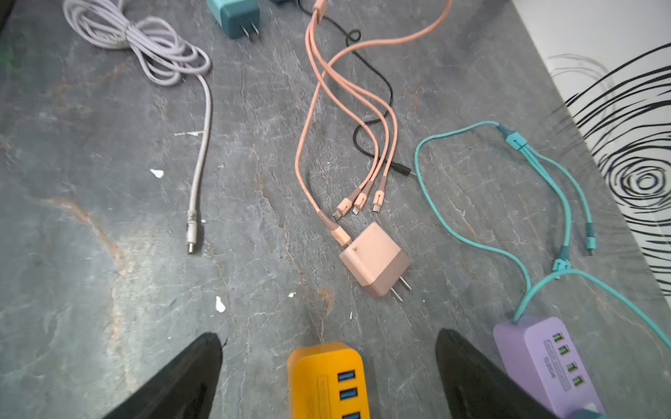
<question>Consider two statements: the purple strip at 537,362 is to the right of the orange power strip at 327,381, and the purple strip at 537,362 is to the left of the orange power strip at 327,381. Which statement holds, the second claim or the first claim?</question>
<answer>The first claim.</answer>
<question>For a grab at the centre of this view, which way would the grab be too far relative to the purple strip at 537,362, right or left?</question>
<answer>Left.</answer>
